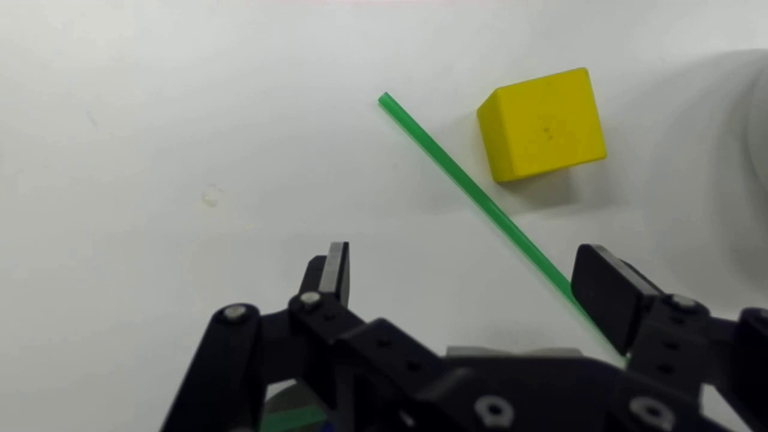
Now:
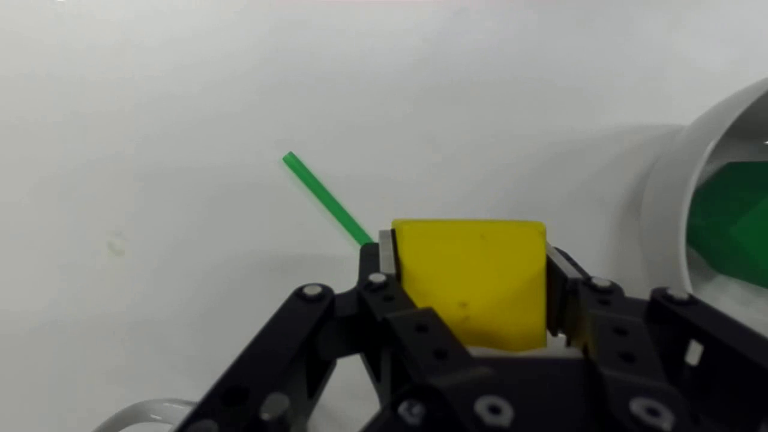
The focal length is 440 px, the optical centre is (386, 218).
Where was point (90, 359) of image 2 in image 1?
[180, 317]
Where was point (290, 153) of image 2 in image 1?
[386, 94]
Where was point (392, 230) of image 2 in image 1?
moved
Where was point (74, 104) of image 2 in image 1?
[172, 57]
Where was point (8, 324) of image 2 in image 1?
[97, 283]
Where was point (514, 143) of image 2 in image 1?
[608, 76]
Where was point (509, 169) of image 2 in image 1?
[604, 102]
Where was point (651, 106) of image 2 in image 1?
[742, 34]
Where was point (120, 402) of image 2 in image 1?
hidden
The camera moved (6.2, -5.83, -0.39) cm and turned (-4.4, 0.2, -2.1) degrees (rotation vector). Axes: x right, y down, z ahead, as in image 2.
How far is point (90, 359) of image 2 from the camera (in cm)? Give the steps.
Same point in image 1: (180, 317)
Lens distortion: small
Corrected for the turn = (180, 317) rotated by (4.4, -0.2, 2.1) degrees = (178, 275)
Parallax in x = 178 - 90 = 88 px
Pixels from centre = 178 - 386 = -208 px
Depth = (focal length * move right - pixels from centre * move ahead) / parallax = (440 * 6.2 - (-208) * (-0.39)) / 88 = (2728 - 81.12) / 88 = 2646.88 / 88 = 30.1 cm
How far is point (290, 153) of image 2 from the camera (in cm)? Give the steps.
Same point in image 1: (386, 94)
Lens distortion: small
Corrected for the turn = (386, 94) rotated by (4.4, -0.2, 2.1) degrees = (390, 57)
Parallax in x = 390 - 290 = 100 px
Pixels from centre = 390 - 386 = 4 px
Depth = (focal length * move right - pixels from centre * move ahead) / parallax = (440 * 6.2 - 4 * (-0.39)) / 100 = (2728 - (-1.56)) / 100 = 2729.56 / 100 = 27.3 cm
